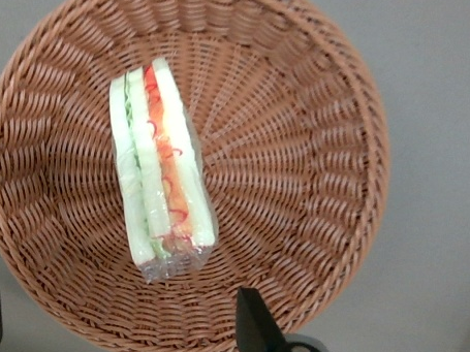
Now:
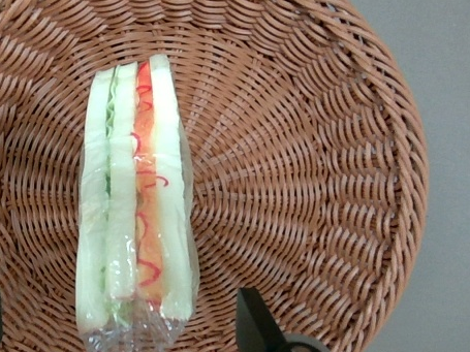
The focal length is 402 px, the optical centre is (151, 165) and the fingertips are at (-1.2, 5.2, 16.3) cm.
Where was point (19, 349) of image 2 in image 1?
[84, 311]
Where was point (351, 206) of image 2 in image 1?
[333, 155]
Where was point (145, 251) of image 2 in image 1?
[173, 202]
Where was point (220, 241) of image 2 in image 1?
[231, 200]
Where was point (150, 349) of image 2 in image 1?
[188, 269]
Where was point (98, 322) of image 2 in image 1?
[149, 256]
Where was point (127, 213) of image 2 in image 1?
[156, 176]
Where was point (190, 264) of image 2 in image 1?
[208, 207]
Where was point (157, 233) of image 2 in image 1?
[180, 187]
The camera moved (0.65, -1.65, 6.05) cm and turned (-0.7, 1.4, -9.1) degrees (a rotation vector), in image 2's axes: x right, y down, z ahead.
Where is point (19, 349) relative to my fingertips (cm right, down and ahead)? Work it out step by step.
In image 1: (84, 311)
Lens distortion: small
Without the rotation = (84, 311) rotated by (0.7, -1.4, 9.1) degrees = (52, 293)
Shift in y = 293 - 349 = -56 px
Pixels from centre = 293 - 165 = 128 px
Depth = (focal length × move down - pixels from centre × move ahead) / shift = (402 × (-1.65) - 128 × 6.05) / (-56) = (-663.3 - 774.4) / (-56) = -1437.7 / (-56) = 25.7 cm
Right of the camera = (x - centre x) × depth / focal length = (19 - 151) × 25.7 / 402 = -8.4 cm
Down from the camera = (y - centre y) × depth / focal length = (349 - 165) × 25.7 / 402 = 11.8 cm
Offset = (right, down, depth) - fingertips = (-8.4, 11.8, 25.7) - (-1.2, 5.2, 16.3) = (-7.2, 6.6, 9.4) cm
Between the fingers? no
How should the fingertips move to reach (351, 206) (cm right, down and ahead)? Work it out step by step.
In image 1: (333, 155)
Lens distortion: small
Without the rotation = (333, 155) rotated by (0.7, -1.4, 9.1) degrees = (321, 178)
Shift in x = 321 - 351 = -30 px
Pixels from centre = 321 - 151 = 170 px
Depth = (focal length × move right - pixels from centre × move ahead) / shift = (402 × 0.65 - 170 × 6.05) / (-30) = (261.3 - 1028.5) / (-30) = -767.2 / (-30) = 25.6 cm
Right of the camera = (x - centre x) × depth / focal length = (351 - 151) × 25.6 / 402 = 12.7 cm
Down from the camera = (y - centre y) × depth / focal length = (206 - 165) × 25.6 / 402 = 2.6 cm
Offset = (right, down, depth) - fingertips = (12.7, 2.6, 25.6) - (-1.2, 5.2, 16.3) = (13.9, -2.6, 9.3) cm
Between the fingers? no
